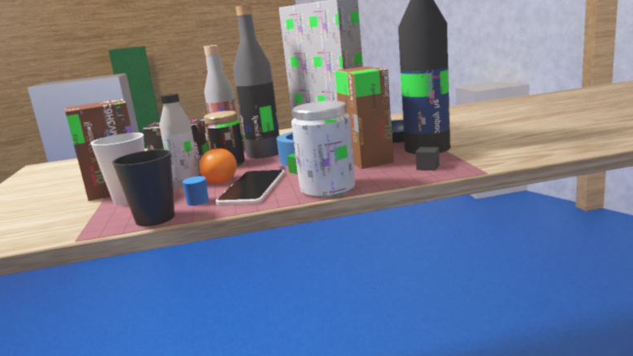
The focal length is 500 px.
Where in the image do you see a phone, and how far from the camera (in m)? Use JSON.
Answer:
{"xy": [250, 188], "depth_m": 0.822}

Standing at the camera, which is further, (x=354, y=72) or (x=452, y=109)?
(x=452, y=109)

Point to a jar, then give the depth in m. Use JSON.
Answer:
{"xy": [323, 148], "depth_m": 0.734}

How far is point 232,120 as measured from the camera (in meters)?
0.961

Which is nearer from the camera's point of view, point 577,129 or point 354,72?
point 354,72

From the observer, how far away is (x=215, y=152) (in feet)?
2.859

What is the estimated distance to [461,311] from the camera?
198.6cm

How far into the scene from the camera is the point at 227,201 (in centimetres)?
77.6

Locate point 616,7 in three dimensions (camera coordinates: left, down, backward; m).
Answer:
(-1.493, -0.847, -2.444)

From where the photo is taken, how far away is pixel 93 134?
85.2 cm

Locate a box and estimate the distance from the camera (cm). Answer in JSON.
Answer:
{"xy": [367, 113], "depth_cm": 86.1}

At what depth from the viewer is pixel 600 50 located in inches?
98.12

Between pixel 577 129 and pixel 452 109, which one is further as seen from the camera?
pixel 452 109

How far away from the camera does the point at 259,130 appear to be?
101.4 centimetres

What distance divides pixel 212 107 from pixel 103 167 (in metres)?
0.311

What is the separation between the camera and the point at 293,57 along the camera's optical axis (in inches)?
40.51

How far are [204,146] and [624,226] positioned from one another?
92.27 inches

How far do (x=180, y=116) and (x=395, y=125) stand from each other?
47.5 centimetres

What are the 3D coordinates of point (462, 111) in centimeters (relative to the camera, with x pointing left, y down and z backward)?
(-37.7, -17.3, -127.9)

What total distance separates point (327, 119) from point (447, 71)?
0.986 ft
